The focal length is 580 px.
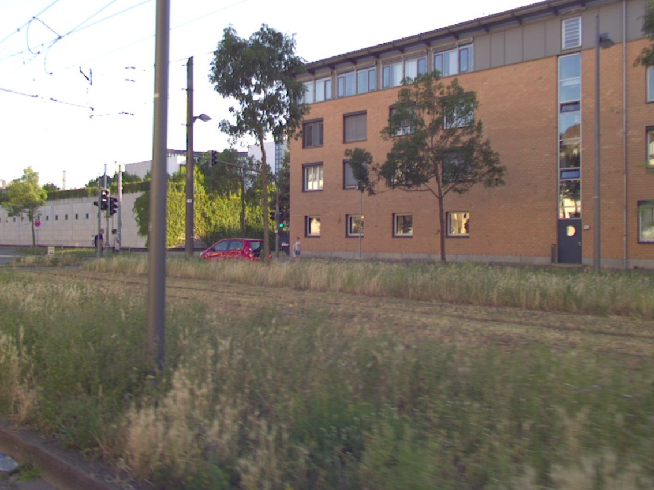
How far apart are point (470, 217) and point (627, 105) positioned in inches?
380

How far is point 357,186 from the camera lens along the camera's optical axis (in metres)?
36.3

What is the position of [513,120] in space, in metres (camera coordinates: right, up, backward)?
(10.37, 6.77, -32.96)

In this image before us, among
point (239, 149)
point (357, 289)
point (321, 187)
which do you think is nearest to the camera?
point (357, 289)

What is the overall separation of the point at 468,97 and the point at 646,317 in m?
19.3

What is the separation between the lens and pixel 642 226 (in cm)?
2958

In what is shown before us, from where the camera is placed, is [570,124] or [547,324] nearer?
[547,324]

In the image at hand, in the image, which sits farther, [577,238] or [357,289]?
[577,238]

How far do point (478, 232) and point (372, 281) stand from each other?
21.7 m

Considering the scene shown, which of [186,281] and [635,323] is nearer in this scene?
[635,323]

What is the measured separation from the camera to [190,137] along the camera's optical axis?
73.7ft

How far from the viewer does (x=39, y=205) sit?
5536 cm

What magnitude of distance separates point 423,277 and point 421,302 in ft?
6.85

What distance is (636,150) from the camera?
29.3 metres

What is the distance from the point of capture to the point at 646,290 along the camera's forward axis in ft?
35.0

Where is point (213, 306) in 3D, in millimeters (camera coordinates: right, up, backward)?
(-2036, -1068, -10209)

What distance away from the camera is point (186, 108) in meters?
22.4

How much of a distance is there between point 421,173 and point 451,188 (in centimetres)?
751

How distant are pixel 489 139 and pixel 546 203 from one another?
4.78 metres

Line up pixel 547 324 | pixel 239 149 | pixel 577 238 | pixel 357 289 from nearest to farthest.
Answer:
pixel 547 324 < pixel 357 289 < pixel 577 238 < pixel 239 149

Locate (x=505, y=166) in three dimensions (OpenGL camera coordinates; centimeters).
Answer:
(895, 385, -2973)

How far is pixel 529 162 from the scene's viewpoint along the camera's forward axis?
32.4 metres

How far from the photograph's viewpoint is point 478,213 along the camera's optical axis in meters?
34.3
